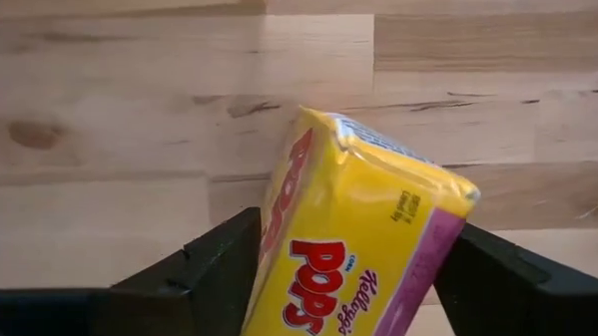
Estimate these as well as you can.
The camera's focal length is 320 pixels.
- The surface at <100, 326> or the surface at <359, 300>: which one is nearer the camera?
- The surface at <100, 326> is closer to the camera.
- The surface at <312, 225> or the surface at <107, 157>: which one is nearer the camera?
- The surface at <312, 225> is closer to the camera.
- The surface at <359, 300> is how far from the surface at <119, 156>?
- My estimate is 7 inches.
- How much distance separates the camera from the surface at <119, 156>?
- About 8 inches from the camera.
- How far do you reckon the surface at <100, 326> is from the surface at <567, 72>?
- Estimated: 10 inches.
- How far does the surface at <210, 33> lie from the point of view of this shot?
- It's 7 inches away.
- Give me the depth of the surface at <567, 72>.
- It's roughly 7 inches from the lens.
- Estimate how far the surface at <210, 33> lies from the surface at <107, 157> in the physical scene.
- About 4 inches.
